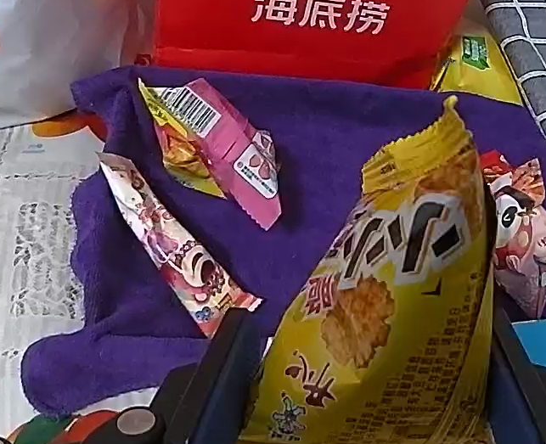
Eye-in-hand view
From where the camera sits, does the spot at pixel (336, 42) lie nearer than the spot at pixel (128, 206)? Write 1 for yes and 0 for no.
=> 0
From where the camera sits, does the spot at pixel (404, 102) lie nearer than the spot at pixel (16, 377)? Write 1 for yes and 0 for no.
=> 0
From where the camera sits, does the spot at pixel (409, 56) lie nearer than the spot at pixel (104, 166)? Write 1 for yes and 0 for no.
=> 0
